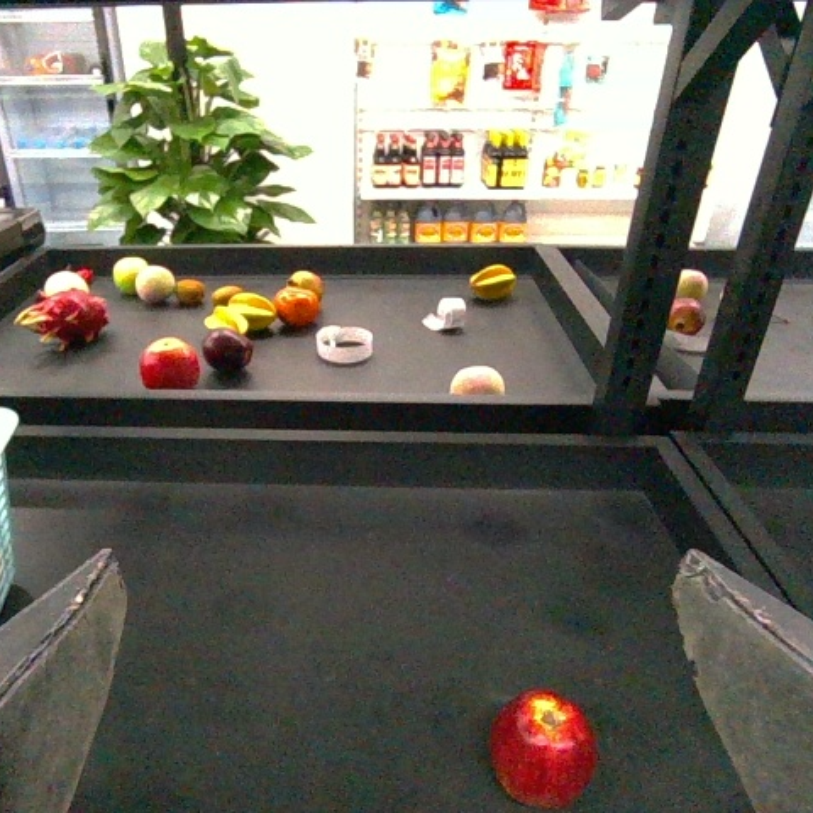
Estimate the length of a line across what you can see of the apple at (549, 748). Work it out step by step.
Physical span ≈ 7.7 cm
Endpoints: (490, 748), (597, 748)
Span in pixels = 597 − 490 = 107 px
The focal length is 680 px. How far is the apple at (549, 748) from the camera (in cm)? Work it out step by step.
Distance from the camera = focal length × physical span ÷ span in pixels = 680 × 7.7 ÷ 107 = 48.9 cm
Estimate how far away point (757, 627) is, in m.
0.08
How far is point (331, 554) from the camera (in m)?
0.75
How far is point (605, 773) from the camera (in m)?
0.53
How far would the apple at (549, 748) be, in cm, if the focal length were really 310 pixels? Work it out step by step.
Distance from the camera = focal length × physical span ÷ span in pixels = 310 × 7.7 ÷ 107 = 22.3 cm
